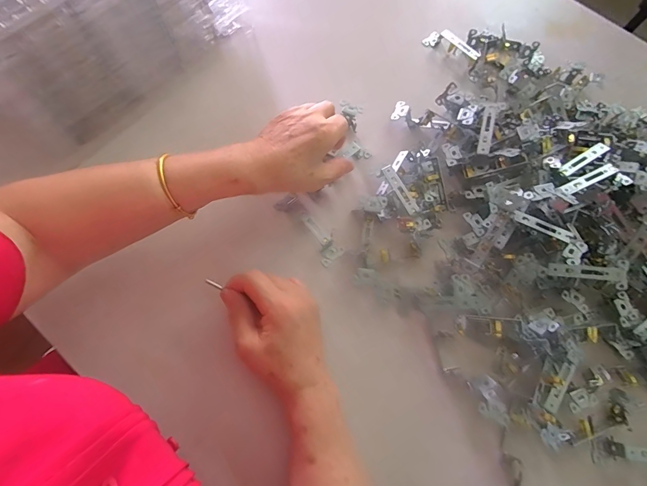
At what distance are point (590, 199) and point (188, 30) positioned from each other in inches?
22.30

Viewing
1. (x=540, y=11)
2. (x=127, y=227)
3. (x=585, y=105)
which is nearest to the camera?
(x=127, y=227)

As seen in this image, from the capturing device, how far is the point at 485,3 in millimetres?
576

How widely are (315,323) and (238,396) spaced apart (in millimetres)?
128

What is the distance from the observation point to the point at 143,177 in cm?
32.1

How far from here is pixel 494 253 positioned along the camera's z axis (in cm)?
42.7

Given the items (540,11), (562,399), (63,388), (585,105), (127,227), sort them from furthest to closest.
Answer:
(540,11), (585,105), (562,399), (127,227), (63,388)

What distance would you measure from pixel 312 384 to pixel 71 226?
0.258 meters

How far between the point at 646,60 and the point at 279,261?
0.635m

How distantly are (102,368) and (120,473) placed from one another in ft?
0.598

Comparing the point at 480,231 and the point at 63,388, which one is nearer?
the point at 63,388

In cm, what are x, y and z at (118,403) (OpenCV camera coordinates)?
(-15.6, 12.2, 26.6)

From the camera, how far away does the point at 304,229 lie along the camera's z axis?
1.436 ft

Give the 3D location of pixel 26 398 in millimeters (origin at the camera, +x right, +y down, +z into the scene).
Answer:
(-192, 100, 227)

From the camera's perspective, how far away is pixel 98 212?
31.6 centimetres

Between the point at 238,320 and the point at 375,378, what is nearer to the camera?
the point at 238,320

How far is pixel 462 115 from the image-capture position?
0.446 meters

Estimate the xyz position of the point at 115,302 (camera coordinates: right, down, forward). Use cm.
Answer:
(-24.1, 6.9, 40.5)

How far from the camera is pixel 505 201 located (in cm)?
38.4

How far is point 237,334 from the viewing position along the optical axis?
33.3 cm

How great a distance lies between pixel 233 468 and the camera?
1.180 feet

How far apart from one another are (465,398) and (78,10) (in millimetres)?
560

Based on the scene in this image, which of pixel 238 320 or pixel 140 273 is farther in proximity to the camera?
pixel 140 273
